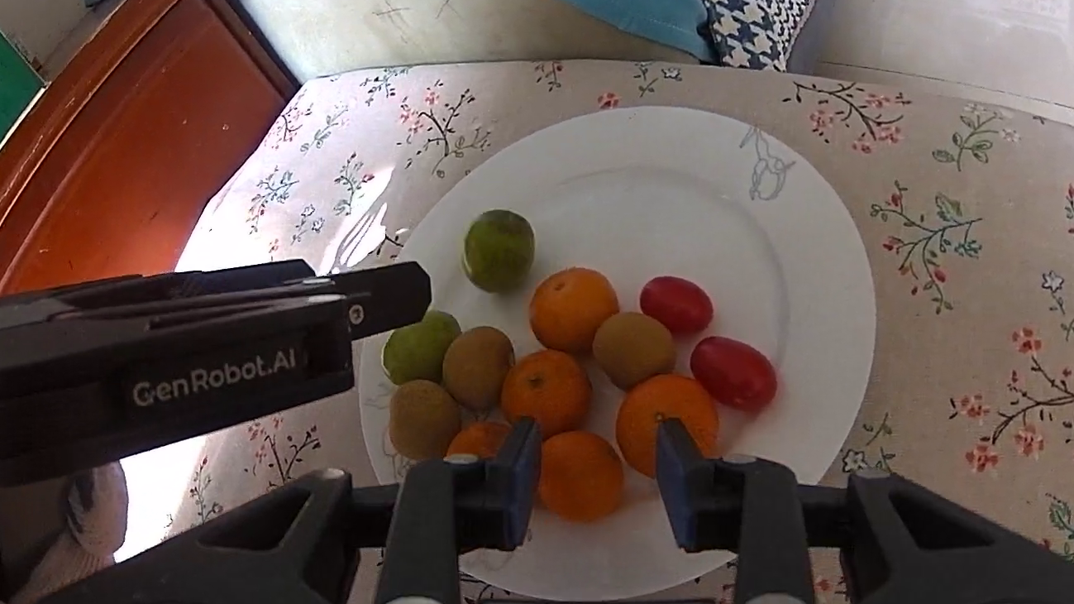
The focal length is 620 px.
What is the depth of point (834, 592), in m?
0.16
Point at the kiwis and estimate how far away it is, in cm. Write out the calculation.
Pixel: (479, 366)
Endpoints: (462, 405), (491, 327)
Apparent span = √((491 − 462)² + (405 − 327)²) = 83 px
True span ≈ 3.1 cm
Distance = focal length × true span ÷ apparent span = 620 × 3.1 ÷ 83 = 23.2 cm
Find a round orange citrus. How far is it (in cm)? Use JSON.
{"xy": [582, 474], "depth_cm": 18.1}
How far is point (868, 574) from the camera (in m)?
0.07
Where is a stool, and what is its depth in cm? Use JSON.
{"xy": [1016, 261], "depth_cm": 19.3}
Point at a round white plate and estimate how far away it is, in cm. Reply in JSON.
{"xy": [818, 228], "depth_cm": 21.2}
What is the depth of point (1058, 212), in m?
0.19
